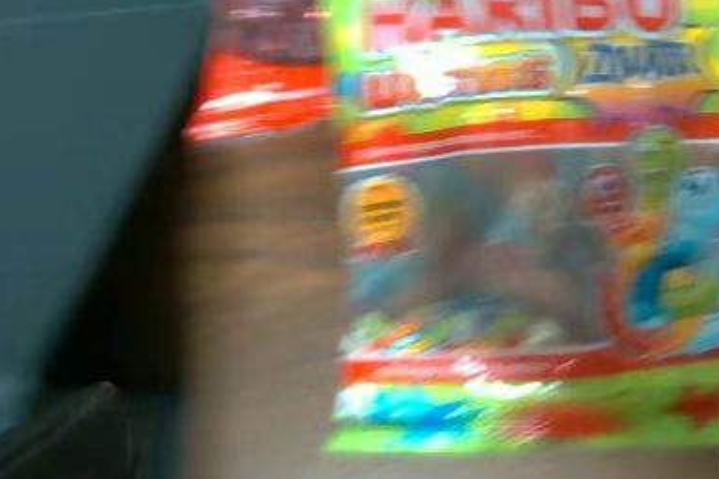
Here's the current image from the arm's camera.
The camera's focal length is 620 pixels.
Which way should you move, and how far in each direction, so you point directly at the Haribo bag @ (264, 96) (mm)? -> Left: 61 millimetres; up: 10 millimetres
In the gripper's own coordinates, how far up or down is the packet @ (544, 111) from its approach axis (mm)? -> Up: 14 millimetres
I'm aiming for the packet @ (544, 111): left or right from here? -> Right
In the direction the fingers point, how far is the Haribo bag @ (264, 96) ahead of the jaws (mm)? -> Roughly 164 millimetres
Would a 70 millimetres advance of the TCP along its approach vector fall short of the packet @ (544, 111)? Return a boolean. -> True
